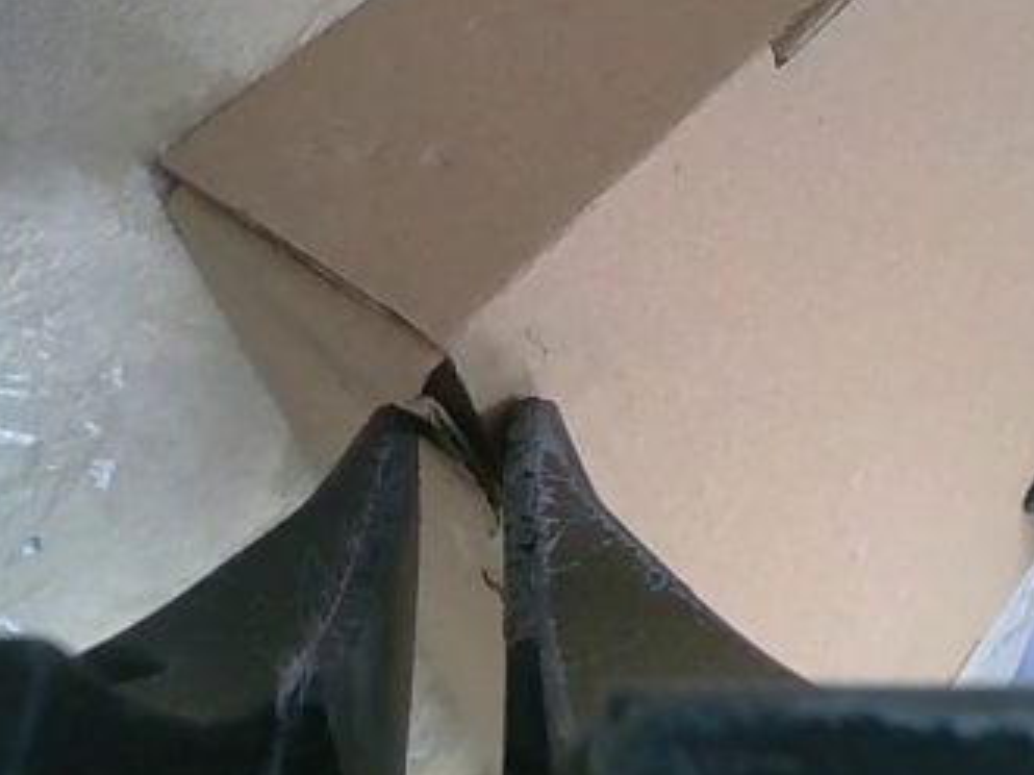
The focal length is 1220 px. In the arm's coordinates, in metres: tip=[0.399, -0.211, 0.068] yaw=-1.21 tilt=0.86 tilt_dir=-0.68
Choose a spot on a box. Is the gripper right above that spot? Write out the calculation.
Box: at (723, 151)
Going straight down, the gripper lands at: (356, 364)
Gap right in the picture ≈ 0.039 m
Gap up in the picture ≈ 0.028 m
Picture right, in the arm's axes = (cos(yaw), sin(yaw)) = (cos(-1.21), sin(-1.21)) = (0.353, -0.936)
Picture up, in the arm's axes = (-sin(yaw), cos(yaw)) = (0.936, 0.353)
Move = gap right × picture right + gap up × picture up = 0.039 × (0.353, -0.936) + 0.028 × (0.936, 0.353) = (0.040, -0.027) m
Goal = tip + move = (0.399, -0.211) + (0.040, -0.027) = (0.439, -0.238) m
Distance to move = √(0.040² + (-0.027)²) = 0.048 m
Lined up (within 0.02 m)? 0.048 ≥ 0.02, so no
